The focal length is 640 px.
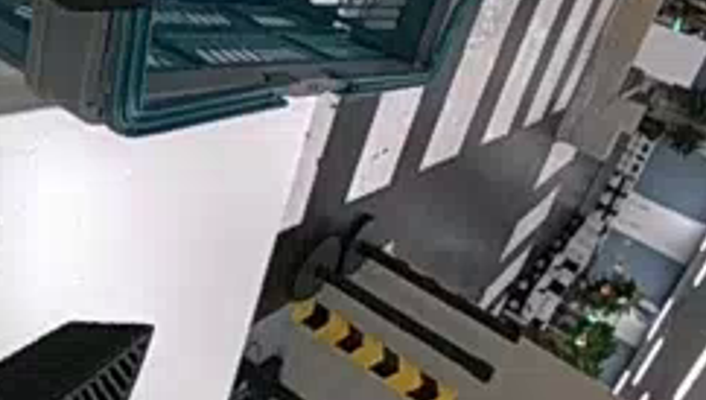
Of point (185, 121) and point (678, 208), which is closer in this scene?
point (185, 121)

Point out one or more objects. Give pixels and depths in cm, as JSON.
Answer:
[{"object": "crate", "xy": [86, 62], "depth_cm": 22.4}]

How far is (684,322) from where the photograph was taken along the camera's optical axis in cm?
1038.3

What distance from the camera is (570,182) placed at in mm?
9396

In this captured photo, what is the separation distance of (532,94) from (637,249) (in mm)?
10480

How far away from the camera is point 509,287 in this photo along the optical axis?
29.660 ft

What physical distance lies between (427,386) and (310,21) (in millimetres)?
2332

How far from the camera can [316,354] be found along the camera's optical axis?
2855 mm

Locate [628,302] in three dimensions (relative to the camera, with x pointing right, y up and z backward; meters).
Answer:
(4.452, -1.642, -10.130)

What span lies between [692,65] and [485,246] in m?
4.17

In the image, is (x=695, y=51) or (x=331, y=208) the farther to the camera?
(x=695, y=51)

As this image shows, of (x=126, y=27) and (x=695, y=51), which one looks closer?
(x=126, y=27)

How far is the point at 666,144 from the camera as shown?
13.18 m

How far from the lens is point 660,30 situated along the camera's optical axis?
7.58m

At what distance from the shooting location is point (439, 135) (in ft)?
11.09

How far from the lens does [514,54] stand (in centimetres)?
385.0

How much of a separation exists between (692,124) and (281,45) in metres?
14.35

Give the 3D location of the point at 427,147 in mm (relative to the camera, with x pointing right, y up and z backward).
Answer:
(393, 281, -3318)
